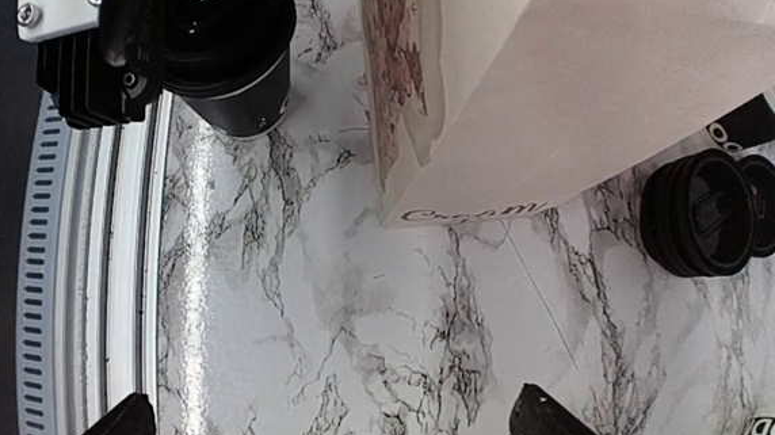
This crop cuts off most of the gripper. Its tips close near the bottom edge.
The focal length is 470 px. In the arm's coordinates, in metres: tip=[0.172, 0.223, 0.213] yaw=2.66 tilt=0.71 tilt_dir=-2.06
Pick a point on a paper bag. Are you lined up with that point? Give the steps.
Paper bag: at (565, 16)
Going straight down, the gripper lands at: (332, 348)
Error right in the picture ≈ 0.046 m
Error up in the picture ≈ 0.077 m
Picture right, in the arm's axes = (cos(yaw), sin(yaw)) = (cos(2.66), sin(2.66)) = (-0.886, 0.463)
Picture up, in the arm's axes = (-sin(yaw), cos(yaw)) = (-0.463, -0.886)
Move = error right × picture right + error up × picture up = 0.046 × (-0.886, 0.463) + 0.077 × (-0.463, -0.886) = (-0.076, -0.047) m
Target = tip + move = (0.172, 0.223) + (-0.076, -0.047) = (0.096, 0.176) m
Distance to move = √((-0.076)² + (-0.047)²) = 0.089 m
Lined up (within 0.02 m)? 0.089 ≥ 0.02, so no
